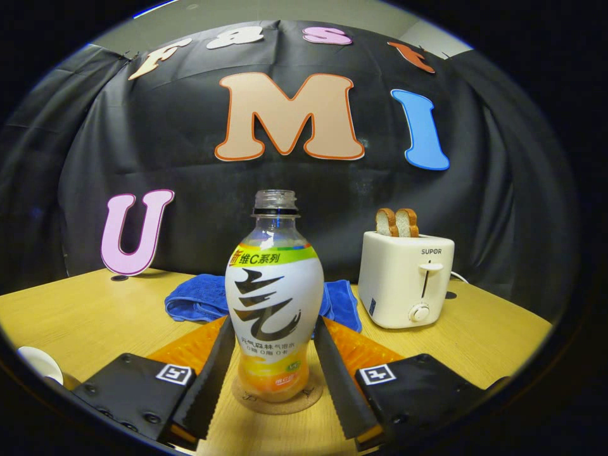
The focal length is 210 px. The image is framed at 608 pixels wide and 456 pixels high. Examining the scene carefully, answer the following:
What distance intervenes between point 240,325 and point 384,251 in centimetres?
25.9

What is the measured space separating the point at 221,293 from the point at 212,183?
0.325 metres

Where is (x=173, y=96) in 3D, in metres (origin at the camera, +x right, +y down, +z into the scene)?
(-0.404, -0.500, 0.422)

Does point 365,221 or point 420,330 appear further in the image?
point 365,221

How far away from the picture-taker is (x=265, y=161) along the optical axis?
48.9 cm

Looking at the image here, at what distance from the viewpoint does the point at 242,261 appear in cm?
10.6

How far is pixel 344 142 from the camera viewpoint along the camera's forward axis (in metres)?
0.473

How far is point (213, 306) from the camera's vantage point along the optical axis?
0.290 m

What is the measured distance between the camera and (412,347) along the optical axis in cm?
22.5

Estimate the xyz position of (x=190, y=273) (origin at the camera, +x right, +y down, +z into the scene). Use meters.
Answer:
(-0.338, 0.156, 0.528)

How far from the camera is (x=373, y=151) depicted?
1.569 ft

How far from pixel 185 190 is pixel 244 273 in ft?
1.656

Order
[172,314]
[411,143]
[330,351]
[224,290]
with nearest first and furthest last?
[330,351] → [172,314] → [224,290] → [411,143]

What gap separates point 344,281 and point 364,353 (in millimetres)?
386

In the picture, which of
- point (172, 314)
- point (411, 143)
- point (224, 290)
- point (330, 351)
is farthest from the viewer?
point (411, 143)

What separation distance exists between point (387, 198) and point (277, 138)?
332 millimetres

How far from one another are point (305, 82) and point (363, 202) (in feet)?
1.429

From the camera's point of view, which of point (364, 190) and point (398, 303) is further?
point (364, 190)

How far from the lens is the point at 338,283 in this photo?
0.467m

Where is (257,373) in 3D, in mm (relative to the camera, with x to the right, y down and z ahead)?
(-31, 125, 114)

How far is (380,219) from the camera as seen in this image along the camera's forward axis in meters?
0.398

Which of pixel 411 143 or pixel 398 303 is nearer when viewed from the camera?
pixel 398 303

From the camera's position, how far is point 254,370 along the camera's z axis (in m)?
0.114
